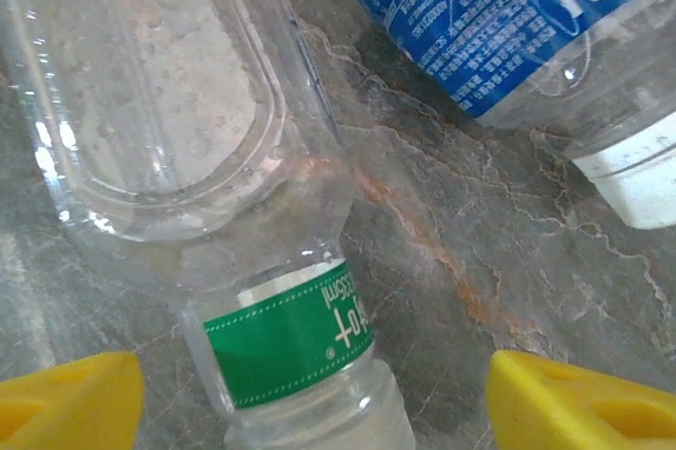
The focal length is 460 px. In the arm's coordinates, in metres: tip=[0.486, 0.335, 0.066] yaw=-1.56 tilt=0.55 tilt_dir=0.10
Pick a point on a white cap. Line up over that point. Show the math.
White cap: pixel (636, 173)
Spot straight below the gripper: (314, 373)
Offset right in the image ≈ 0.065 m
Offset up in the image ≈ 0.039 m
Image right, in the arm's axes = (cos(yaw), sin(yaw)) = (cos(-1.56), sin(-1.56)) = (0.011, -1.000)
Image up, in the arm's axes = (-sin(yaw), cos(yaw)) = (1.000, 0.011)
Move = offset right · image right + offset up · image up = 0.065 · (0.011, -1.000) + 0.039 · (1.000, 0.011) = (0.040, -0.065) m
Goal = tip + move = (0.486, 0.335) + (0.040, -0.065) = (0.526, 0.270) m
Length of the move = √(0.040² + (-0.065)²) = 0.076 m
Lined up before moving (within 0.02 m)? 0.076 ≥ 0.02, so no
